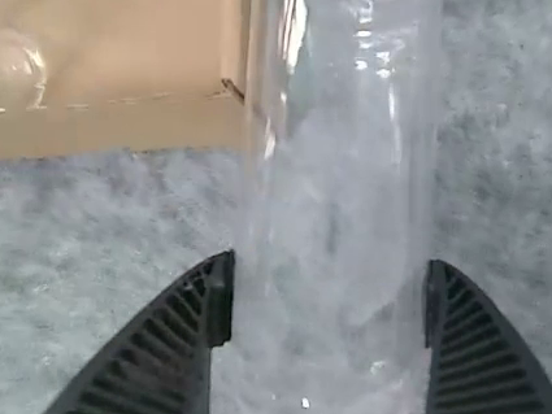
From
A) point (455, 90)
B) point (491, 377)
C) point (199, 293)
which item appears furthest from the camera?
point (455, 90)

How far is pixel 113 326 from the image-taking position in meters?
0.198

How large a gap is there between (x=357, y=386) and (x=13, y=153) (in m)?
0.145

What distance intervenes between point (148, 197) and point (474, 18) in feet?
0.401

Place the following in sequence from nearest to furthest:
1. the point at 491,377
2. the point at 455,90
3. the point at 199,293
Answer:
the point at 491,377
the point at 199,293
the point at 455,90

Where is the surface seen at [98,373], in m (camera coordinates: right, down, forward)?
(-0.028, 0.026, 0.096)

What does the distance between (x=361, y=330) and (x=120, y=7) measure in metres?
0.150

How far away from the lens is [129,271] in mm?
199

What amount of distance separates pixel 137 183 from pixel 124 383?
0.376ft

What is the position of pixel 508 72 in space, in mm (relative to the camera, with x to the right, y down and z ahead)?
(73, -43, 178)

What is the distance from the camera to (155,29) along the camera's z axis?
0.684 ft

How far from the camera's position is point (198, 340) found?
0.109 metres

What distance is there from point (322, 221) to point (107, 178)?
105mm

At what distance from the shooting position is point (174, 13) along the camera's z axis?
0.208m

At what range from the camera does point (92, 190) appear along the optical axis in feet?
0.676

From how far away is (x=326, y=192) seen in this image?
0.125 m

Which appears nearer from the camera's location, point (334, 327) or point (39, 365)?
point (334, 327)

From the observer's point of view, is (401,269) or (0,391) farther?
(0,391)

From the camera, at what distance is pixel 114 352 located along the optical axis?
10.1 cm

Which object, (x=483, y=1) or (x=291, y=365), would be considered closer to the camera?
(x=291, y=365)

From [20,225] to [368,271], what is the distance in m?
0.137

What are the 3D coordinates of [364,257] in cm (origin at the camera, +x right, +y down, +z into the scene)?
(1.9, 1.1, 12.5)

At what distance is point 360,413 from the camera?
0.130 meters
